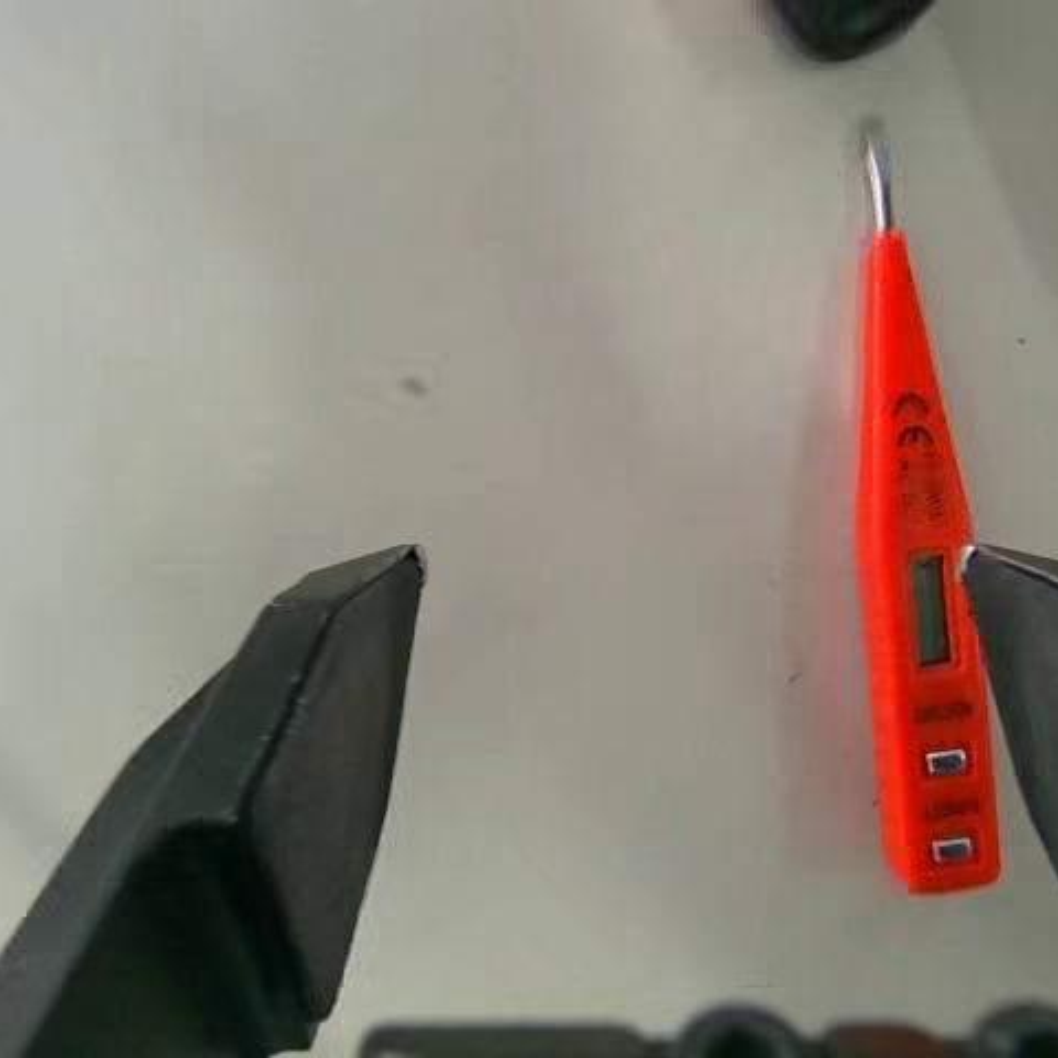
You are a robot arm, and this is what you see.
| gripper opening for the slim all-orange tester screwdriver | 1.6 centimeters |
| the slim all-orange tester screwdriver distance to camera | 12.6 centimeters |
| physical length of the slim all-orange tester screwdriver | 11.2 centimeters |
